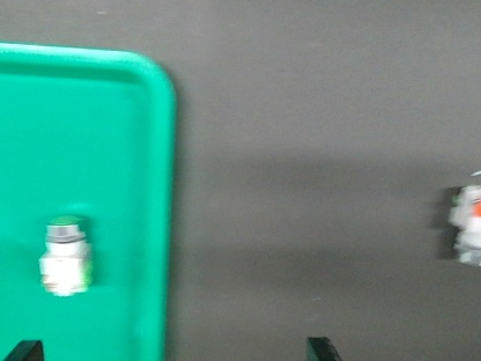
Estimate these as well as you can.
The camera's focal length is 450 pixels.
Q: How wide is the white-and-silver green-faced button at column 65, row 257, for grasping purposes? A rough figure will do.
A: Around 0.04 m.
Q: Estimate the camera's range to the white-and-silver green-faced button at column 65, row 257. A rough figure will do.
A: Around 0.37 m.
Q: How far does the white-and-silver green-faced button at column 65, row 257 extend at its longest? A rough figure will do.
A: Around 0.06 m.
